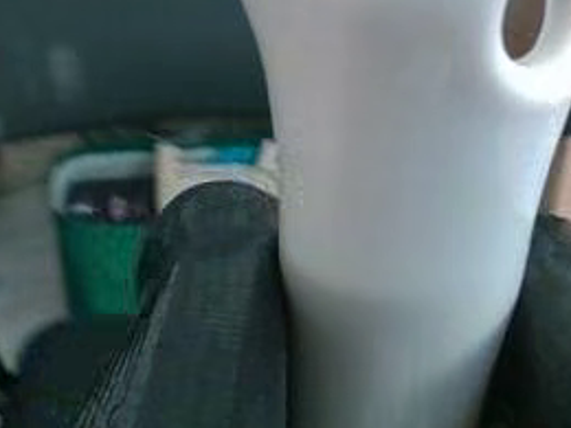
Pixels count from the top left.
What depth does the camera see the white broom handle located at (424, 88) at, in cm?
6.0 cm
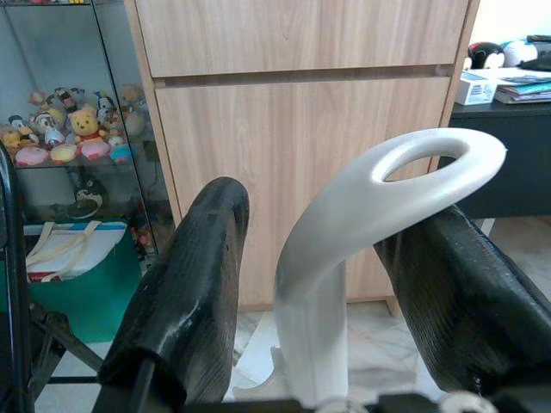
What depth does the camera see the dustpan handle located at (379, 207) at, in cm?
6.8 cm
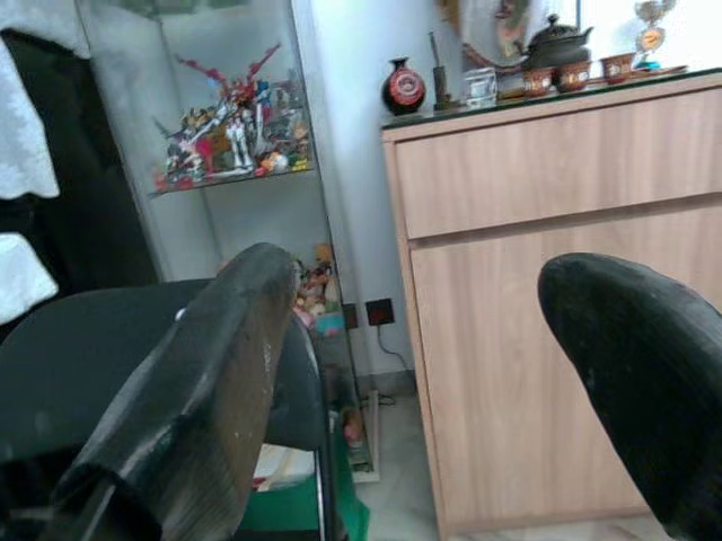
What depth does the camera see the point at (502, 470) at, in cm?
87.3 cm
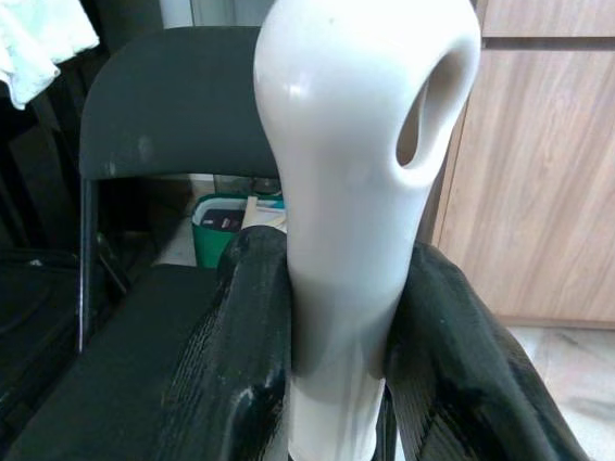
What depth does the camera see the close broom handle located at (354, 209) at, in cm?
6.1 cm
